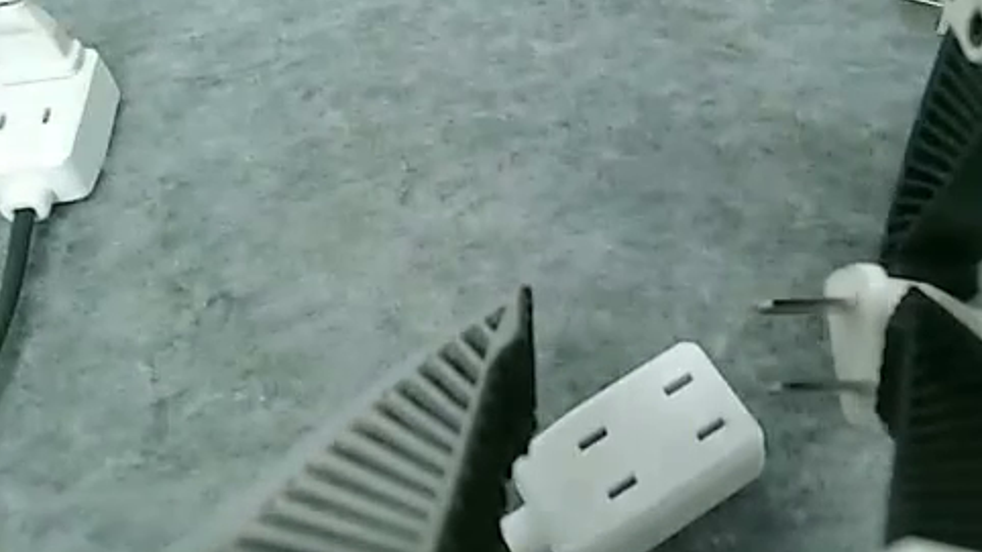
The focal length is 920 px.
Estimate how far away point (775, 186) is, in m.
0.21
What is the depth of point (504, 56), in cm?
22.4
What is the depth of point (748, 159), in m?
0.21
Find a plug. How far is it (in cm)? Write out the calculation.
Pixel: (665, 443)
Opposite edges: (510, 547), (736, 397)
Size in the image = √((736 - 510)² + (547 - 397)²) = 271 px
True size ≈ 4.9 cm
Distance from the camera = focal length × true size / size in the image = 920 × 4.9 / 271 = 16.6 cm
